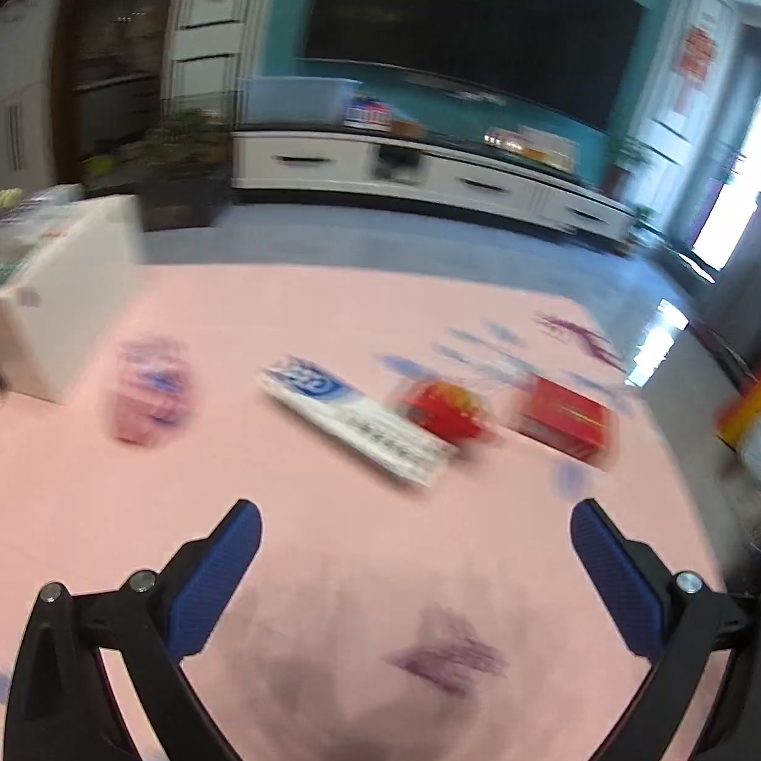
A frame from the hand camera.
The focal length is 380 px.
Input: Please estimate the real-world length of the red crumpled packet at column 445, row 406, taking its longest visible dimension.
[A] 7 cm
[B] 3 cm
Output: [A]
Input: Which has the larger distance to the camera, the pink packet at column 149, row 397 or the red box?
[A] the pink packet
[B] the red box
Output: [B]
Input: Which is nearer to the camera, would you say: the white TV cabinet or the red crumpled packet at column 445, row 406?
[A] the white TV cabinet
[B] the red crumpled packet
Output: [B]
